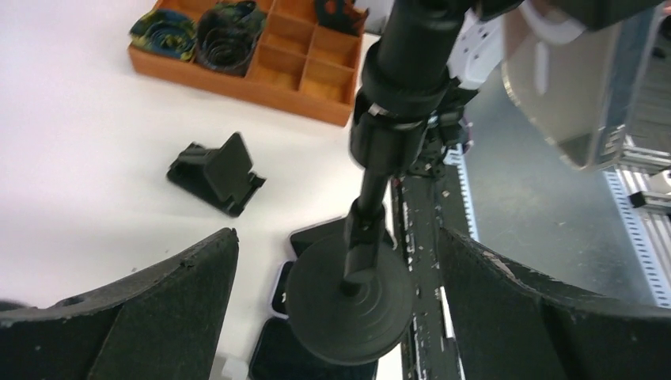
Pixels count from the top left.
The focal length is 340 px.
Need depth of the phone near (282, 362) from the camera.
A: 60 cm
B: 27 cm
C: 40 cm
C: 40 cm
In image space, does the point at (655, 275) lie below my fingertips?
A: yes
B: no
A: yes
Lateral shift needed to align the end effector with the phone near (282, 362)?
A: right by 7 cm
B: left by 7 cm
B: left by 7 cm
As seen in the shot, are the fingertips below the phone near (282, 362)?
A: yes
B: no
B: no
